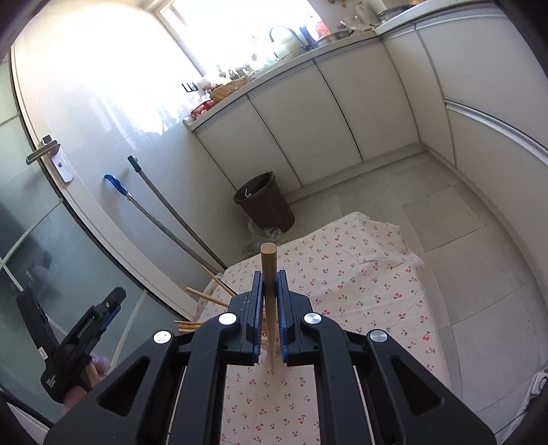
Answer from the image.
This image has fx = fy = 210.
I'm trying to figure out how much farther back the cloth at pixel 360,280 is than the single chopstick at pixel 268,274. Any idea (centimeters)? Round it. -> The gap is 29 centimeters.
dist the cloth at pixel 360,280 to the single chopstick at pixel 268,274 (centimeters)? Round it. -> The distance is about 36 centimeters.
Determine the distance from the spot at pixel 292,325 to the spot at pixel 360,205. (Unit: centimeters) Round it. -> About 104 centimeters, straight-line.
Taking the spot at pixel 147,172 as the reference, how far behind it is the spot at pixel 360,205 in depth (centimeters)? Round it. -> It's 23 centimeters deeper.
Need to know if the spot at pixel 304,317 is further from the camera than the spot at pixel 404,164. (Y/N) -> N
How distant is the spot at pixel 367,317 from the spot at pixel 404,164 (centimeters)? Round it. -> 106 centimeters or so.
